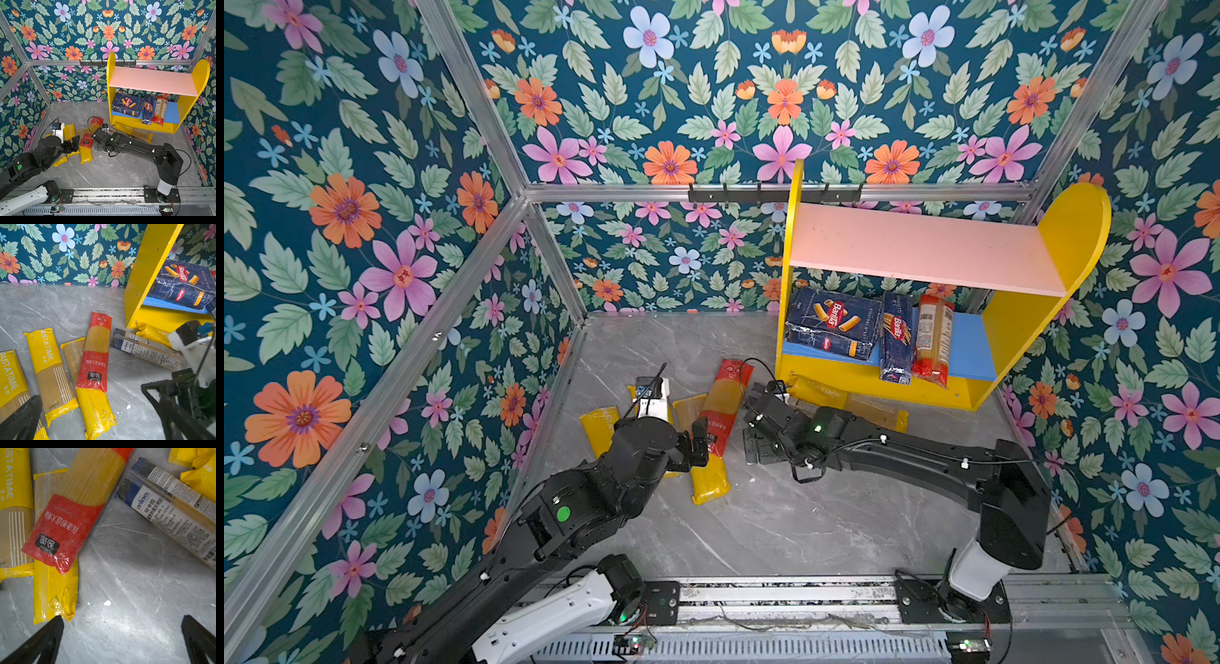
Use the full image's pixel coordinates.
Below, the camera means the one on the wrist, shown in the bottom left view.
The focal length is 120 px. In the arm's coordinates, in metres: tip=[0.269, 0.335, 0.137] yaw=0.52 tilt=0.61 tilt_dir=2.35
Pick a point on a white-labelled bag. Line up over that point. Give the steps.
White-labelled bag: pixel (184, 522)
Going straight down, the gripper lands at: (132, 591)
Offset right in the picture ≈ 0.083 m
Offset up in the picture ≈ 0.102 m
Picture right, in the arm's axes = (cos(yaw), sin(yaw)) = (cos(0.52), sin(0.52)) = (0.868, 0.497)
Picture up, in the arm's axes = (-sin(yaw), cos(yaw)) = (-0.497, 0.868)
Move = offset right · picture right + offset up · picture up = 0.083 · (0.868, 0.497) + 0.102 · (-0.497, 0.868) = (0.021, 0.130) m
New position = tip + move = (0.269, 0.335) + (0.021, 0.130) = (0.290, 0.465) m
Distance to move = √(0.021² + 0.130²) = 0.132 m
Lined up before the move (within 0.02 m)? 0.132 ≥ 0.02, so no
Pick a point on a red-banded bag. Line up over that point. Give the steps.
Red-banded bag: pixel (64, 522)
Going straight down, the gripper lands at: (132, 591)
Offset right in the picture ≈ -0.098 m
Offset up in the picture ≈ 0.102 m
Picture right, in the arm's axes = (cos(yaw), sin(yaw)) = (cos(0.52), sin(0.52)) = (0.868, 0.497)
Picture up, in the arm's axes = (-sin(yaw), cos(yaw)) = (-0.497, 0.868)
Move = offset right · picture right + offset up · picture up = -0.098 · (0.868, 0.497) + 0.102 · (-0.497, 0.868) = (-0.136, 0.040) m
New position = tip + move = (0.269, 0.335) + (-0.136, 0.040) = (0.133, 0.375) m
Distance to move = √((-0.136)² + 0.040²) = 0.142 m
Lined up before the move (within 0.02 m)? 0.142 ≥ 0.02, so no
